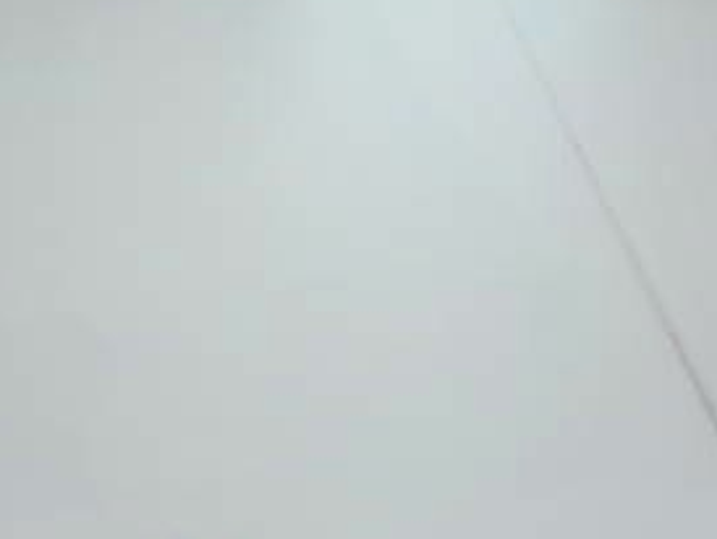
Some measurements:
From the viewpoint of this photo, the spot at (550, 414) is 35 cm away.
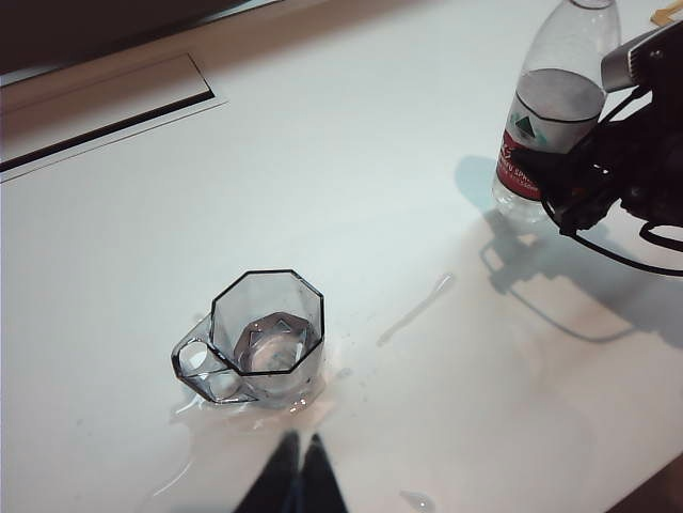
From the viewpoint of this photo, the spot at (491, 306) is 45 cm away.
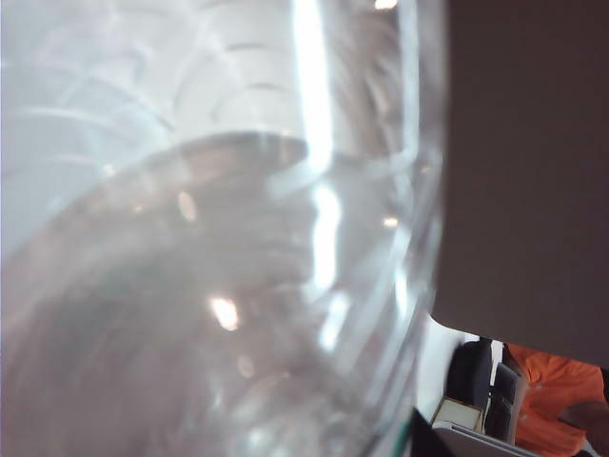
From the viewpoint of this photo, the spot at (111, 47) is 22 cm away.
